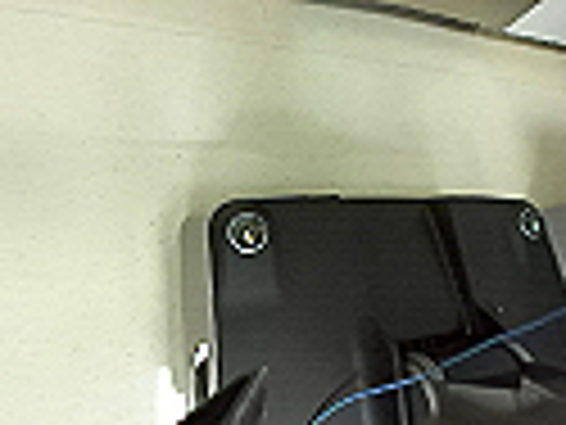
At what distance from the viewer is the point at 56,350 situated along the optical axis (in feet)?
2.40

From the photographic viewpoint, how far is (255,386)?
0.401 feet

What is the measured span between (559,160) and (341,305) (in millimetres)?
1109

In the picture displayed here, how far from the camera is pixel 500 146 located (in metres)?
1.18

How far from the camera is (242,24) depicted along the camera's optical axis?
0.99 metres

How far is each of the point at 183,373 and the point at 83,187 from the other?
38.9 cm

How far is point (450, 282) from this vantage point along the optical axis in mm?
671

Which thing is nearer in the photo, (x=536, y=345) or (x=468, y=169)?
(x=536, y=345)

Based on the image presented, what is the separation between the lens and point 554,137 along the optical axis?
1.27 meters

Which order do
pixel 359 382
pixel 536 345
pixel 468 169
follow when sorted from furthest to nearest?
pixel 468 169, pixel 536 345, pixel 359 382

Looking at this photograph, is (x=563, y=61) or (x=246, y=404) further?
(x=563, y=61)

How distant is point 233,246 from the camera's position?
21.92 inches

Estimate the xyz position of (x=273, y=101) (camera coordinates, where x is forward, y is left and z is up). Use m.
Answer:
(0.963, 0.019, 0.259)

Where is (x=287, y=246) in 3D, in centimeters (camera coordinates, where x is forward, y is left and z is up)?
(58.1, -0.8, -4.8)

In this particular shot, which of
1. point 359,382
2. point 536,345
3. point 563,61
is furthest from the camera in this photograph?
point 563,61

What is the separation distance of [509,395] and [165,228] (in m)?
0.65

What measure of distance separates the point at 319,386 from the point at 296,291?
0.409 feet

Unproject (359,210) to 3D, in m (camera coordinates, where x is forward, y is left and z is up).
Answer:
(0.683, -0.130, 0.004)

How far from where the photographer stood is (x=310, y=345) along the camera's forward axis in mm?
541

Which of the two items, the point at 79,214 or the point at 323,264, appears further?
the point at 79,214

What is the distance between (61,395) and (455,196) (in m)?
0.75

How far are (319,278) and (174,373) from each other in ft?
1.21

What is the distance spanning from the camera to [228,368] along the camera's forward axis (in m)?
0.51
